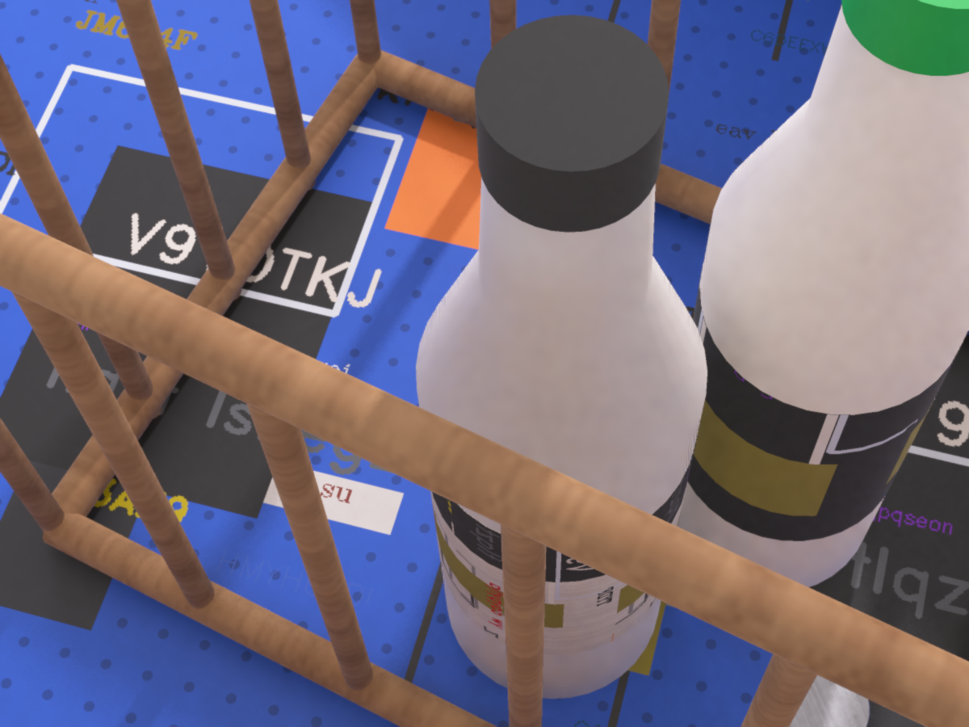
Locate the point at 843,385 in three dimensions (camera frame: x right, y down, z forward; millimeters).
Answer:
(75, 5, 336)

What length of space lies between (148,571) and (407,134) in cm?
17.1

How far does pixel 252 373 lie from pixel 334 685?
185mm

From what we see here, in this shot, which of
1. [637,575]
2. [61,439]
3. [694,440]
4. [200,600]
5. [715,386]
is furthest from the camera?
[61,439]

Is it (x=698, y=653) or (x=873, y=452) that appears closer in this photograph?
(x=873, y=452)

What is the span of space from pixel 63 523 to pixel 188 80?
167 millimetres

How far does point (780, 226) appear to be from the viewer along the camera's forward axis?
0.317 metres

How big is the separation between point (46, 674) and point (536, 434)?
0.206m

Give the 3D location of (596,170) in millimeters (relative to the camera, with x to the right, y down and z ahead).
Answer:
(17, -29, 241)

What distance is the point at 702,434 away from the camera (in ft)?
1.290

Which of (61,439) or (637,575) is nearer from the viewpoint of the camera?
(637,575)

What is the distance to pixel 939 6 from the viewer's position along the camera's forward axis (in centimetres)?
25.3

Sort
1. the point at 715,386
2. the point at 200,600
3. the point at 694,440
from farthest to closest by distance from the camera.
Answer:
the point at 200,600 > the point at 715,386 > the point at 694,440

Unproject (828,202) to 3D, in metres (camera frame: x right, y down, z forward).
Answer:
(0.066, -0.031, 0.305)

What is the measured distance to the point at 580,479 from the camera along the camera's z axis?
311 millimetres

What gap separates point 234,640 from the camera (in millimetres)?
439

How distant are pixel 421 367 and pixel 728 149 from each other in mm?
227

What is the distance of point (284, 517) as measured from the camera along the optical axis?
1.524ft

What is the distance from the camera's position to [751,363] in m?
0.345

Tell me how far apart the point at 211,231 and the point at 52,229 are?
81mm

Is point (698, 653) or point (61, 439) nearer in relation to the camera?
point (698, 653)

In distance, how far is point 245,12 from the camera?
0.552 metres

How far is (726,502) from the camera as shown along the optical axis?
1.341 ft
